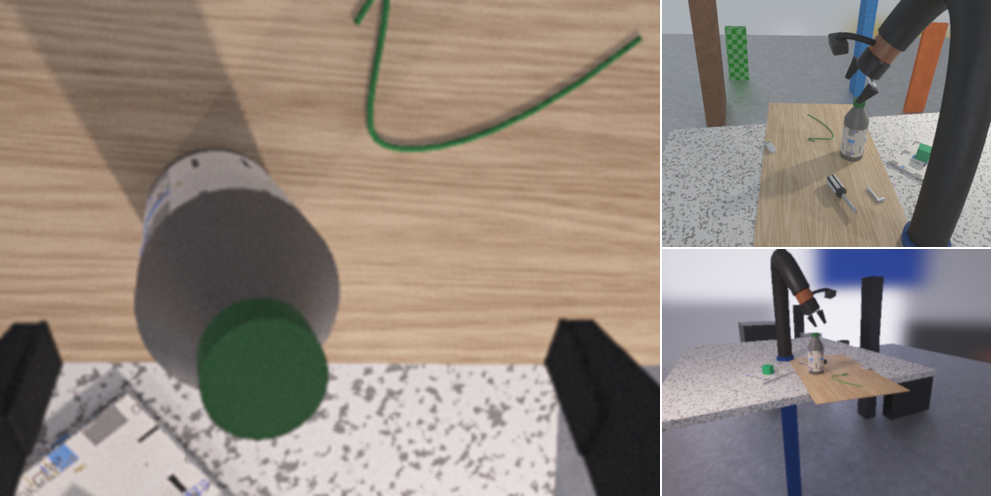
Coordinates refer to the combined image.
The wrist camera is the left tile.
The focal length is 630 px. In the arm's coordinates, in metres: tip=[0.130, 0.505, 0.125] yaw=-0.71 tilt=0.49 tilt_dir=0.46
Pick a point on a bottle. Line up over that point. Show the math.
Bottle: pixel (238, 271)
Going straight down, the gripper lands at: (255, 244)
Error right in the image ≈ -0.005 m
Error up in the image ≈ -0.005 m
Image right, in the arm's axes = (cos(yaw), sin(yaw)) = (cos(-0.71), sin(-0.71)) = (0.758, -0.652)
Image up, in the arm's axes = (-sin(yaw), cos(yaw)) = (0.652, 0.758)
Move = error right × image right + error up × image up = -0.005 × (0.758, -0.652) + (-0.005) × (0.652, 0.758) = (-0.007, -0.001) m
New position = tip + move = (0.130, 0.505) + (-0.007, -0.001) = (0.123, 0.504) m
Distance to move = √((-0.007)² + (-0.001)²) = 0.007 m
Lined up before the move (within 0.02 m)? 0.007 < 0.02, so yes
